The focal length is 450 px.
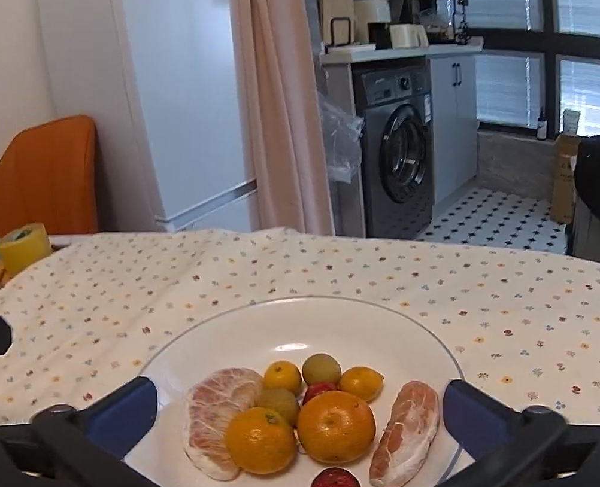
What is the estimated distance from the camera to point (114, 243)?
59.7 centimetres

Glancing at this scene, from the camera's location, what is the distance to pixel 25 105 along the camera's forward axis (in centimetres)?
118.9

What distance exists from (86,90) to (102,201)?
0.330 metres

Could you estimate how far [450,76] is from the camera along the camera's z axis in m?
2.139

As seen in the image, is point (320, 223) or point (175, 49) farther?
point (320, 223)

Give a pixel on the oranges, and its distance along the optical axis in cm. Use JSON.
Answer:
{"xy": [336, 427], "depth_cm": 22.3}

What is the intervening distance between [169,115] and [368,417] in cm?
97.5

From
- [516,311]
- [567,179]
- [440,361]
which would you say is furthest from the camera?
[567,179]

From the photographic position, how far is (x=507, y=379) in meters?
0.280

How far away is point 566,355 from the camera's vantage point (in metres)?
0.289

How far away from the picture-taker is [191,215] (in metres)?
1.146

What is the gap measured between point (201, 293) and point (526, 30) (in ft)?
8.533

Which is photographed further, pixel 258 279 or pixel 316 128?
pixel 316 128

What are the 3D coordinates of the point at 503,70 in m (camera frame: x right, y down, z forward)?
(1.241, -1.080, 2.402)

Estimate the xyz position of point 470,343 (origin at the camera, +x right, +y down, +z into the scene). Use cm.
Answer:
(13.3, 7.6, 32.3)

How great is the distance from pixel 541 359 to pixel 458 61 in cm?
228.2

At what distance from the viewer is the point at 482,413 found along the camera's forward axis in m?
0.099

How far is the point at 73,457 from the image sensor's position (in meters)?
0.064
